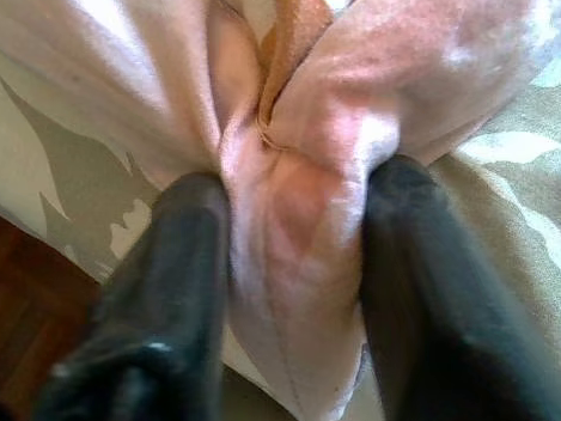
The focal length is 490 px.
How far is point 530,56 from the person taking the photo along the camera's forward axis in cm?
9.7

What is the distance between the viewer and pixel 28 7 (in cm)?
8.5

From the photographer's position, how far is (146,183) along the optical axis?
0.321 ft

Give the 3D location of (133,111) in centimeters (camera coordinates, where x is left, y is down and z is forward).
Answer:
(2.8, -1.9, 9.2)

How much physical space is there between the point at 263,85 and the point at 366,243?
0.113 ft

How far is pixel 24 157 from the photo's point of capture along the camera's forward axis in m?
0.114

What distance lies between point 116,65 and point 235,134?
0.025m

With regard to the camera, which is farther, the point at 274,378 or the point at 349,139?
the point at 274,378

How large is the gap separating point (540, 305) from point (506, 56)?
4.9 cm

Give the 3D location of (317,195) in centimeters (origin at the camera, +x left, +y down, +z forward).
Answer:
(-0.6, -0.2, 7.6)

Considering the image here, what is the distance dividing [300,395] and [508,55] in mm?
79

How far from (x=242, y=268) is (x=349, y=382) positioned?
0.034 metres

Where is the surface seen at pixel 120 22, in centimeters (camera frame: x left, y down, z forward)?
(2.9, -3.4, 8.5)

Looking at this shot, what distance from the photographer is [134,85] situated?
0.290 feet

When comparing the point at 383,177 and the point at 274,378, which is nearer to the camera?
the point at 383,177

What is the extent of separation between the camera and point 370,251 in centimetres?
7.4

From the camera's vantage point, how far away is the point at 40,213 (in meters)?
0.125

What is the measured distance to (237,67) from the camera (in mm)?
89

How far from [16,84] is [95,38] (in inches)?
1.20

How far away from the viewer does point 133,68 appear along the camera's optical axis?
0.287 ft
